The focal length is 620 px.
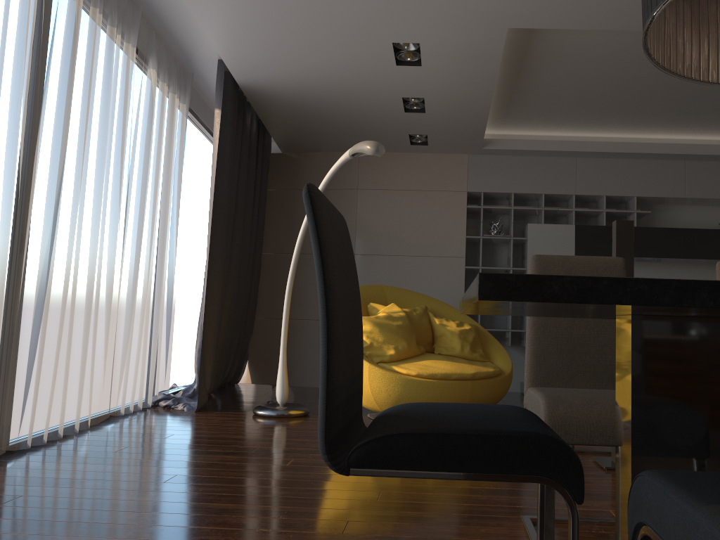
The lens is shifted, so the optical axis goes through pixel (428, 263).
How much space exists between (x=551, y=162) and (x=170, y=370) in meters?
4.19

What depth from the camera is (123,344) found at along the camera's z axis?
13.3ft

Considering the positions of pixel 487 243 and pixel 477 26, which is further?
pixel 487 243

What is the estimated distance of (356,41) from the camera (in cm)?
401

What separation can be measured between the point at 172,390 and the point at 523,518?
13.2 feet

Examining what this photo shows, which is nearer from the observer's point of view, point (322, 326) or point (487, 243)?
point (322, 326)

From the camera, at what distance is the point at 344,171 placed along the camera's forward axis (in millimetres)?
6591

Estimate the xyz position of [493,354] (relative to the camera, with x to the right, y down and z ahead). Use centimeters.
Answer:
(52, 73, 494)

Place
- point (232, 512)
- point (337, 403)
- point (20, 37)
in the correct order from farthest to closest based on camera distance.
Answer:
point (20, 37) > point (232, 512) > point (337, 403)

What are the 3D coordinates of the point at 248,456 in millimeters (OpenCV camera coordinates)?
(-896, 962, 3086)

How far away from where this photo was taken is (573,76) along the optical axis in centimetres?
492

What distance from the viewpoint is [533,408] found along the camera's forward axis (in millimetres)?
1949

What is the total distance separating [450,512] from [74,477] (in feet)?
5.23

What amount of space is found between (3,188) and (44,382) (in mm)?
1044

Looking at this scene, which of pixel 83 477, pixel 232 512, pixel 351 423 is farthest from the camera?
pixel 83 477

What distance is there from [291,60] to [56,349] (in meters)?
2.40

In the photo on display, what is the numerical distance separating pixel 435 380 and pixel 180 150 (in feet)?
9.09

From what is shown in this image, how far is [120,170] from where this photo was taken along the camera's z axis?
3.84 metres

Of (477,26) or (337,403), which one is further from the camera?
(477,26)

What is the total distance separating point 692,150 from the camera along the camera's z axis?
247 inches

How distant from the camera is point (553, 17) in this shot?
11.9 ft

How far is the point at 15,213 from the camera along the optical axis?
111 inches

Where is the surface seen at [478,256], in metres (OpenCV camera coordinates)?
(0.55, -0.08, 6.78)
